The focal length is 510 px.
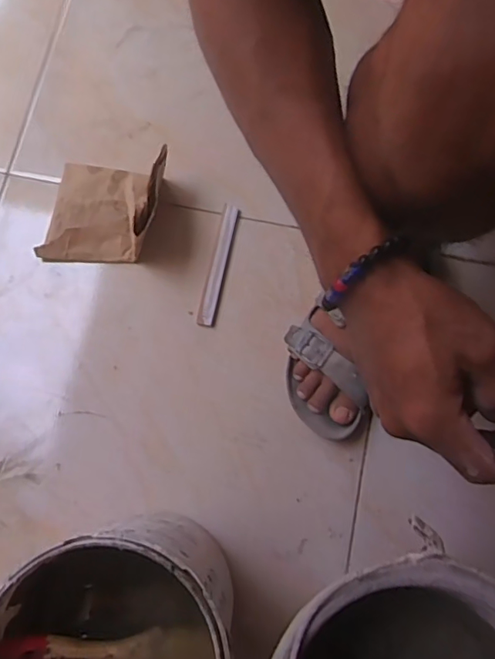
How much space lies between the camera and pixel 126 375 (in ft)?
1.902

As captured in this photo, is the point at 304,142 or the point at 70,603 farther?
the point at 70,603

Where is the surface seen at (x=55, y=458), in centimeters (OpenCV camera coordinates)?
(-21.1, 14.2, 55.6)

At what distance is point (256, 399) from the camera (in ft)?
1.904

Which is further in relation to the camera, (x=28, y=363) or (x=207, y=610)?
(x=28, y=363)

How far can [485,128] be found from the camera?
18.3cm

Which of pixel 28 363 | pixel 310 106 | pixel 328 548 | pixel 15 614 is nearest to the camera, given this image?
pixel 310 106

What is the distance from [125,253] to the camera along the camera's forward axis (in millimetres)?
605

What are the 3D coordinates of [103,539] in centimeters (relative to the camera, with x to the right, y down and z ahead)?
(-10.5, 15.3, 36.9)

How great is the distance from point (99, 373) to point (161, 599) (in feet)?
0.829

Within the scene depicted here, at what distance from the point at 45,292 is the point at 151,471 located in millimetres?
249

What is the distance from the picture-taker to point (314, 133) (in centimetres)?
27.2

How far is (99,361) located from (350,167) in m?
0.407

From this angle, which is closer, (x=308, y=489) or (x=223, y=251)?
(x=308, y=489)

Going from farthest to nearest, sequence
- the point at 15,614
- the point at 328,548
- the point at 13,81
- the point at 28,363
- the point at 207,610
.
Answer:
the point at 13,81 → the point at 28,363 → the point at 328,548 → the point at 15,614 → the point at 207,610

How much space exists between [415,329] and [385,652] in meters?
0.373

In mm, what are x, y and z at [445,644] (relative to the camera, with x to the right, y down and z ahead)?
(182, 291, 466)

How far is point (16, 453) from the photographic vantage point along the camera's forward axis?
561 millimetres

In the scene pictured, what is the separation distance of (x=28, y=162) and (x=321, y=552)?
1.883 ft

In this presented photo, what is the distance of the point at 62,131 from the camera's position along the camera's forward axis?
0.648 metres

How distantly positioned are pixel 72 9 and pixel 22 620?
0.727m

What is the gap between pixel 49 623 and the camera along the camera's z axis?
0.398 meters

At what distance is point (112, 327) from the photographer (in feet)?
1.945
